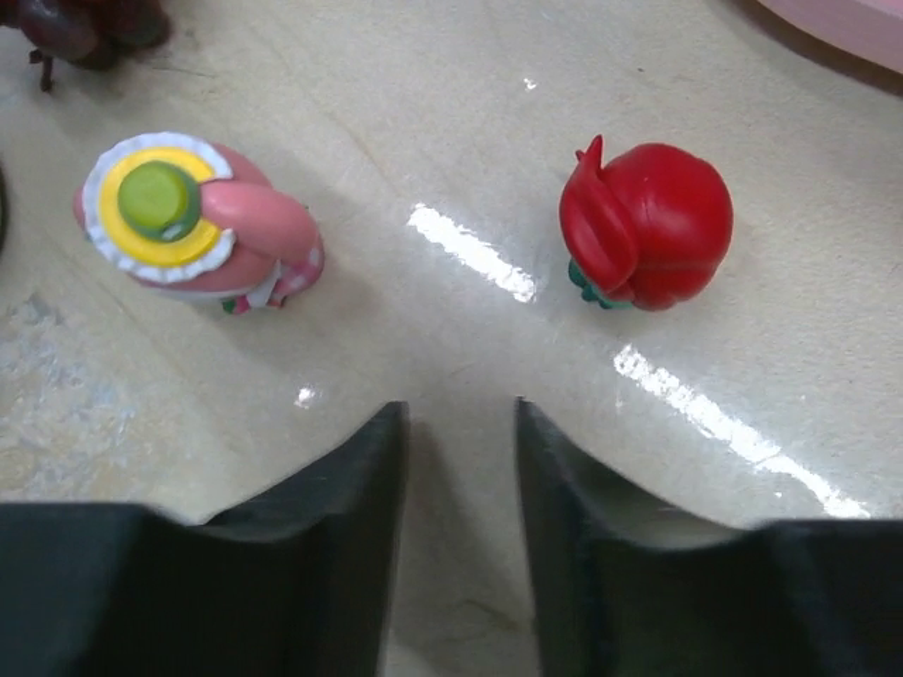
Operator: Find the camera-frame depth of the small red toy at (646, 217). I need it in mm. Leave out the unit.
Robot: 107
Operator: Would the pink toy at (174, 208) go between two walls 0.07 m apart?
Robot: Yes.
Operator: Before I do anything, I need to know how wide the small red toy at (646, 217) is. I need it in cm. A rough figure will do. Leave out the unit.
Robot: 3
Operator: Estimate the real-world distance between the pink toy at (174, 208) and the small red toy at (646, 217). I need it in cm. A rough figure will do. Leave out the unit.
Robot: 10
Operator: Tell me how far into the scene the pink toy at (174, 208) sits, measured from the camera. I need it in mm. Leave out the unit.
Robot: 114
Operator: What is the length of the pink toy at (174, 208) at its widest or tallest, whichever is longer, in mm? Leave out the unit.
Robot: 58
